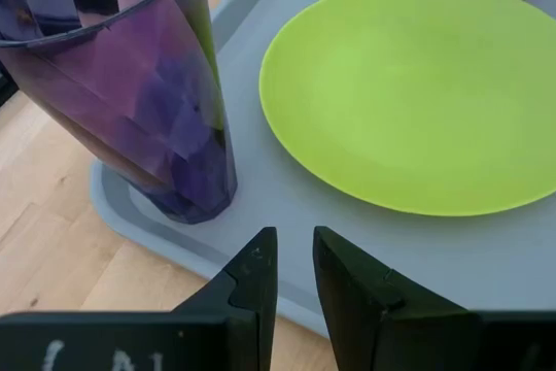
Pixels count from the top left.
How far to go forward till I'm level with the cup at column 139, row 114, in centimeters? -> 3.7
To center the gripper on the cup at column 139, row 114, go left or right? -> left
